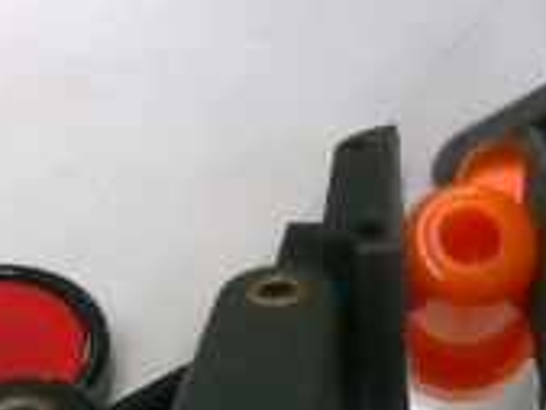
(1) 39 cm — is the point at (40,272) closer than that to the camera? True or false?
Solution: true
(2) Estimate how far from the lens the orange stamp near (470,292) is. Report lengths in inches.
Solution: roughly 3.6 in
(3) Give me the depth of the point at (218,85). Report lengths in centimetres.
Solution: roughly 32.8 cm
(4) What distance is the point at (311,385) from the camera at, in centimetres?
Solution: roughly 6.2 cm
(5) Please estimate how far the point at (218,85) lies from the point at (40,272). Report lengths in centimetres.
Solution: roughly 13.1 cm
